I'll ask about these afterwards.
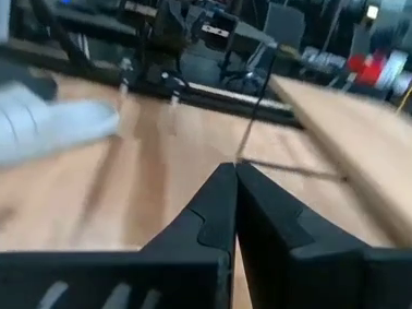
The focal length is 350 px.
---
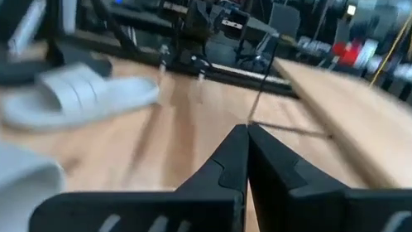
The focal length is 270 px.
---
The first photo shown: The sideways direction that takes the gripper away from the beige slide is right.
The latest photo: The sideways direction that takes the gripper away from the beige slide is right.
